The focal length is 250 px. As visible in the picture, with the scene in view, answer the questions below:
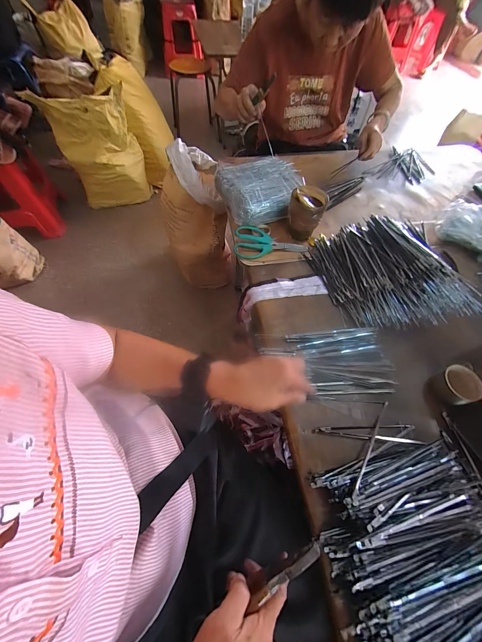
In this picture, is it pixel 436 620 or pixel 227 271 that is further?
pixel 227 271

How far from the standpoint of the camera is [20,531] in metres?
0.164

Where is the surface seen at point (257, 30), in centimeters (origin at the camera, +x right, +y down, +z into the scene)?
(5.0, -90.1, 77.7)

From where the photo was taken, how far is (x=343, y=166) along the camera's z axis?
0.813 m

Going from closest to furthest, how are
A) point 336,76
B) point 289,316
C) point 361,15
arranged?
1. point 289,316
2. point 361,15
3. point 336,76

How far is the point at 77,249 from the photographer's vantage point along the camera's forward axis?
5.080ft

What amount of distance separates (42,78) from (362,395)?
202.8cm

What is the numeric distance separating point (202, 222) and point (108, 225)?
97.0cm

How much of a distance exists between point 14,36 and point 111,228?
3.937 ft

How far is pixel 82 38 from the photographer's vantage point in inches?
67.45

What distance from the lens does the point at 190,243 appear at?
1140 mm

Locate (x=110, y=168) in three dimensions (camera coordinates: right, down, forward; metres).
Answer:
(-0.725, -0.848, 1.391)

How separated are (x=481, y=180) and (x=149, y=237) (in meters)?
1.550

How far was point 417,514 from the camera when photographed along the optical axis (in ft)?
1.129

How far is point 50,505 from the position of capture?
18.5cm

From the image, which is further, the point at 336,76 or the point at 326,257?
the point at 336,76

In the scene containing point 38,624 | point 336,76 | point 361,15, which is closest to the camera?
point 38,624

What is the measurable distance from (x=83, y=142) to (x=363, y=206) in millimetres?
1392

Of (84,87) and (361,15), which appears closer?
(361,15)

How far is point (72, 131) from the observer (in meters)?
1.220

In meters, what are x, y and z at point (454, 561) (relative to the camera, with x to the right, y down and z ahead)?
(0.266, 0.299, 0.312)

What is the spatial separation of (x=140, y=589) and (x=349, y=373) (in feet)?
1.365

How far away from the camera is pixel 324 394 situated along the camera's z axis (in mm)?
453
